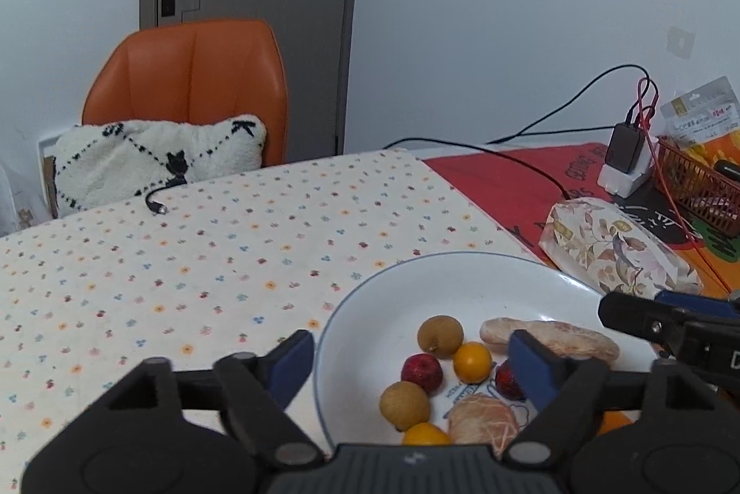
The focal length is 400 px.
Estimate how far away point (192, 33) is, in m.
0.683
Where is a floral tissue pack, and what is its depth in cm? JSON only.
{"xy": [616, 243], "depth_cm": 28.5}
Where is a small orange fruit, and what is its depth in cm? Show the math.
Pixel: (472, 362)
Opposite edges: (472, 341), (472, 384)
Span in the image = 384 - 341 = 43 px
Actual span ≈ 2.5 cm
Depth = focal length · actual span / span in the image = 400 · 2.5 / 43 = 23.3 cm
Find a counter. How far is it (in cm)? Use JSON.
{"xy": [177, 270], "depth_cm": 28.3}
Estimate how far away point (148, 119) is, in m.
0.681
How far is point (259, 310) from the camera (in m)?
0.262
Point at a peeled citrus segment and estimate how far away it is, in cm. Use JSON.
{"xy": [483, 422], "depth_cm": 18.6}
